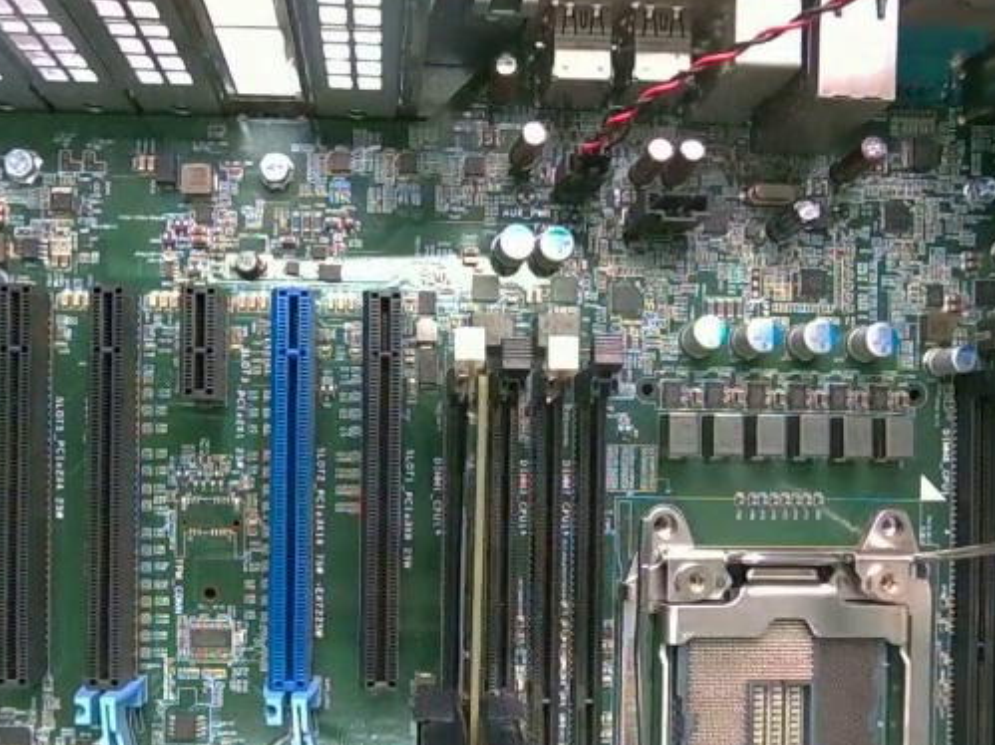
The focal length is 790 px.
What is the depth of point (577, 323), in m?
0.18
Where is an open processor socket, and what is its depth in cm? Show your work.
Pixel: (780, 696)
Edge pixels: (625, 679), (932, 686)
Size in the image = sqrt((932 - 625)^2 + (686 - 679)^2) = 307 px
Physical size ≈ 7.6 cm
Depth = focal length * physical size / size in the image = 790 * 7.6 / 307 = 19.6 cm
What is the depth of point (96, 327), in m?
0.17
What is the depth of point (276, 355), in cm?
17.5
